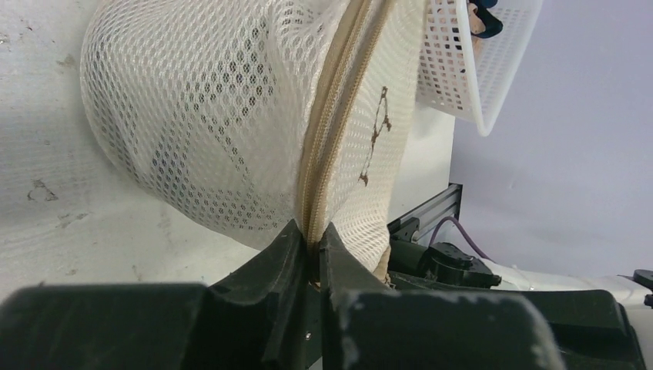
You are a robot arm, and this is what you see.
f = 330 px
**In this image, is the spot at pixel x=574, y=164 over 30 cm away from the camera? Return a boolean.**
true

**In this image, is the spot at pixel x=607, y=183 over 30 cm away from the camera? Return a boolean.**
true

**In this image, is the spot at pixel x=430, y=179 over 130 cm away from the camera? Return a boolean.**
false

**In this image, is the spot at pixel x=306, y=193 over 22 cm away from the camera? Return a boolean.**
false

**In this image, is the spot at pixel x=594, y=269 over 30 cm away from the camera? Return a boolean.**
true

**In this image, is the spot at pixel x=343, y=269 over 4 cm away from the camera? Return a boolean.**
true

